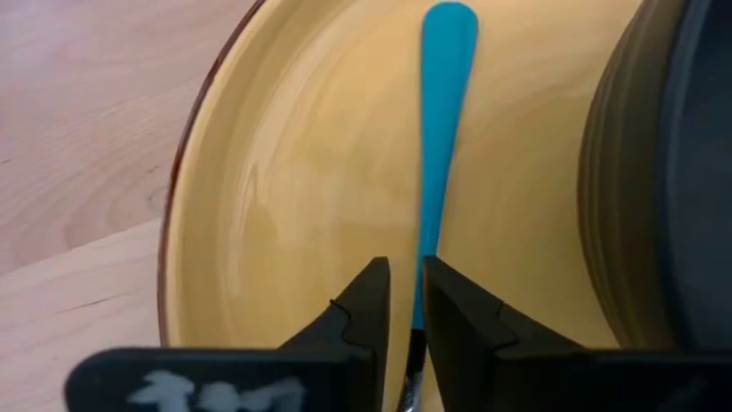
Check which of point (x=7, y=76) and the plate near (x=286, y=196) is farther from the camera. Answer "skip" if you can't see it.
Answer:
point (x=7, y=76)
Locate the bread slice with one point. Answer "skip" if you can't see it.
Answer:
skip
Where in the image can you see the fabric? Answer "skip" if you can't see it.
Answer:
skip
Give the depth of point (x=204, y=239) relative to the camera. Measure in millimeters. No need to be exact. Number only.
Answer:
110
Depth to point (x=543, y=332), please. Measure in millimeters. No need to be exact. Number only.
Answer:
62
